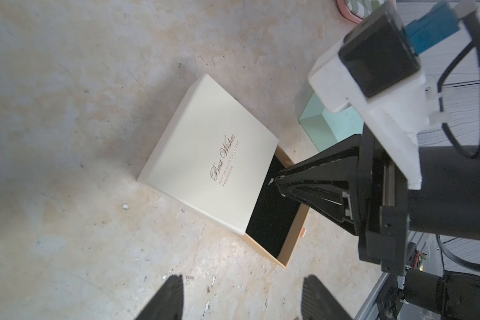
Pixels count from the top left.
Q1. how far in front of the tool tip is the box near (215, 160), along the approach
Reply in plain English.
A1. Moving straight along its axis, the tool tip reaches the level of the box near (215, 160) after 0.085 m.

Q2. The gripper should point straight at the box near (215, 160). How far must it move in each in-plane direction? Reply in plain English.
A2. Pointing the fingers straight at the box near (215, 160) calls for a shift of 0.016 m left and 0.013 m up.

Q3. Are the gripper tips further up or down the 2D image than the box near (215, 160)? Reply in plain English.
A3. The gripper tips are further down in the 2D image.

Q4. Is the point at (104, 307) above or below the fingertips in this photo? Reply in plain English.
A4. The point at (104, 307) appears below the fingertips in the photo.

